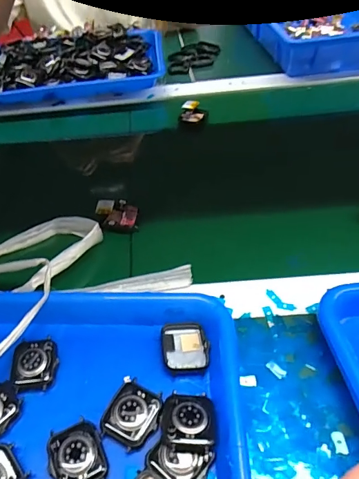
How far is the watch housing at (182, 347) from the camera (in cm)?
33.6
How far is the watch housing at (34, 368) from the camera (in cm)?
33.8
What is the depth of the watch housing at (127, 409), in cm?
30.3
